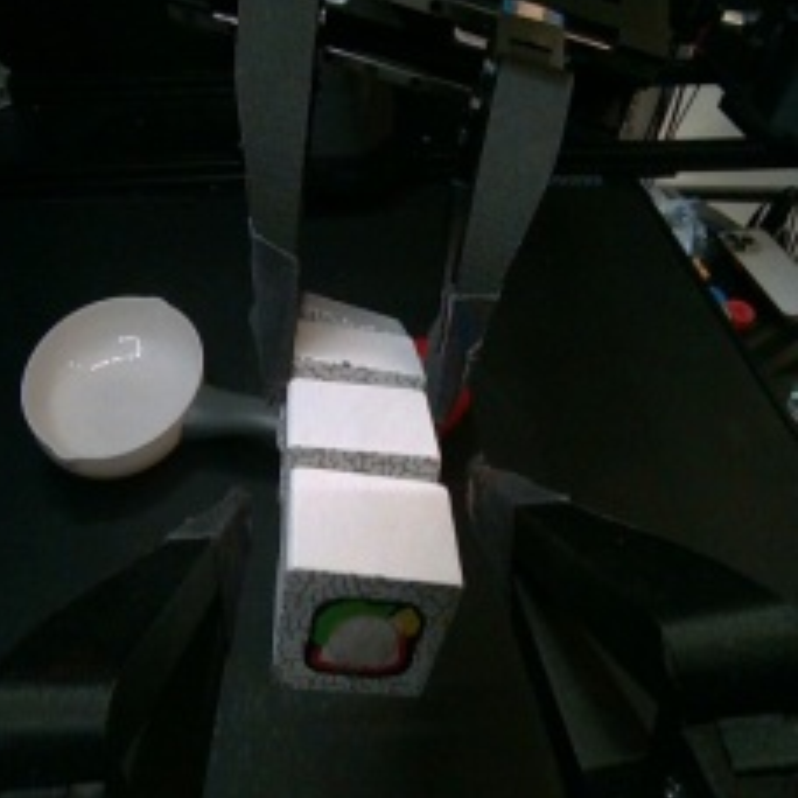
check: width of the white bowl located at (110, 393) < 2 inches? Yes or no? No.
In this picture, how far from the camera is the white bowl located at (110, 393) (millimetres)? 378
